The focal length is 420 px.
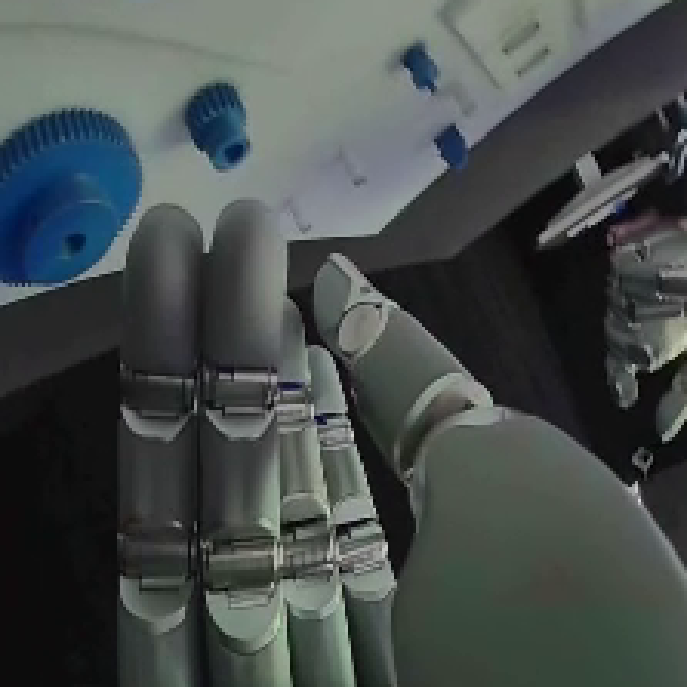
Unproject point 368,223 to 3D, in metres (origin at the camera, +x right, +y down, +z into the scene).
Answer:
(0.020, -0.086, 0.373)

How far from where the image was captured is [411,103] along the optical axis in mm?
235

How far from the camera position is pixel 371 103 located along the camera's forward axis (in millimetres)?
214

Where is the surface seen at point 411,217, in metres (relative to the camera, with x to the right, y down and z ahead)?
(0.070, -0.111, 0.444)

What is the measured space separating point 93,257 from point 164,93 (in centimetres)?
5.0

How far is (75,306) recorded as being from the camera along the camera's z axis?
8.09 inches

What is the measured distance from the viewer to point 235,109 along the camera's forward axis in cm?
14.8

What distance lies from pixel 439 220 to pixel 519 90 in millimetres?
234

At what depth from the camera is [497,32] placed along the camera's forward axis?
0.19 m

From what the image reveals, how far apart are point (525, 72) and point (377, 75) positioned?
0.11 meters

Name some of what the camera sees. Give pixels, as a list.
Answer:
- blue gear [53,195]

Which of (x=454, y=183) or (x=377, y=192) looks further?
(x=454, y=183)

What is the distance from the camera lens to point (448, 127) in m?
0.28

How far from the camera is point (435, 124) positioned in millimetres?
274

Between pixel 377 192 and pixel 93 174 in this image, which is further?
pixel 377 192

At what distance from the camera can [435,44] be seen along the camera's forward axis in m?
0.19

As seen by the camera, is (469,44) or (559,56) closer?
(469,44)

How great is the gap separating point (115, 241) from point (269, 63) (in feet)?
0.29
